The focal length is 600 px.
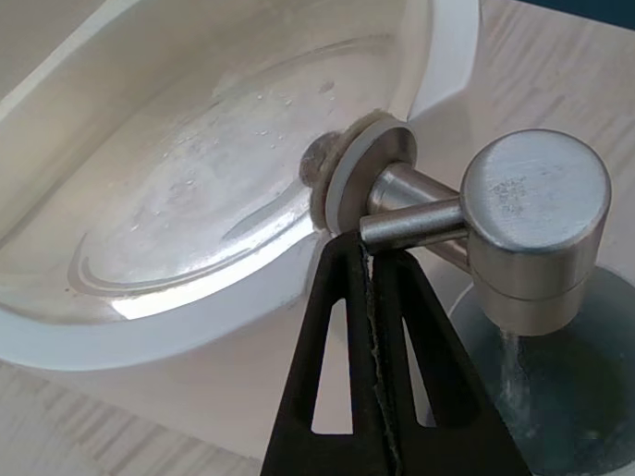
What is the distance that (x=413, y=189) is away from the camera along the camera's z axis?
0.14 meters

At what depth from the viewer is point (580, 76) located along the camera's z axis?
0.46 metres

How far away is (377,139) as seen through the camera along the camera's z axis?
142 millimetres

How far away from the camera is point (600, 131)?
0.43 metres

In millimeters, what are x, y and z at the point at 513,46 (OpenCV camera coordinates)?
(158, -154, 494)

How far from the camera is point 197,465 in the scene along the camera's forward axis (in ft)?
1.30

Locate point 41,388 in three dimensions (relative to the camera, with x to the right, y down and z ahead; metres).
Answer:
(-0.222, 0.121, 0.472)

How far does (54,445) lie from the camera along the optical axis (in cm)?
44.3

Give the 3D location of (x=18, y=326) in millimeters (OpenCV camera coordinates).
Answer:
(-87, 26, 173)

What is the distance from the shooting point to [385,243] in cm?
13.0

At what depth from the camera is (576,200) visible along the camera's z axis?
0.11m

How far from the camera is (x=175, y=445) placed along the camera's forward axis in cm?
40.9
